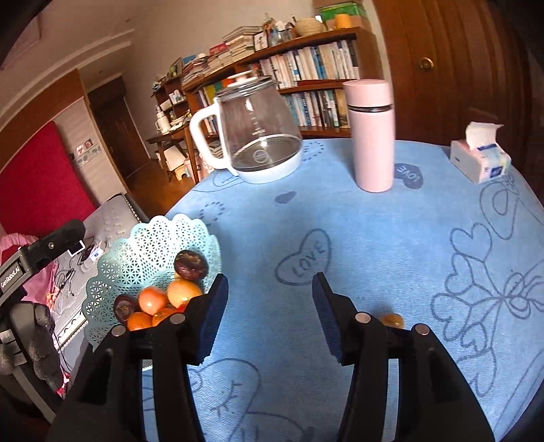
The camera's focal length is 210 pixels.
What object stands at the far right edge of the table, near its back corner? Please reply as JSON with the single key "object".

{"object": "tissue box"}

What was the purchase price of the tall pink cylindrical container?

Cannot be determined from the photo.

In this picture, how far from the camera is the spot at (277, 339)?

17 centimeters

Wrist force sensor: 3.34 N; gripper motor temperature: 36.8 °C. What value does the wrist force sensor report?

The wrist force sensor reports 3.34 N.

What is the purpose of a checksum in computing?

A checksum is used to detect errors in data that may have arisen during storage or transmission.

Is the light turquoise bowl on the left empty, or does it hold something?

The bowl is not empty; it holds several round, fruit-like items.

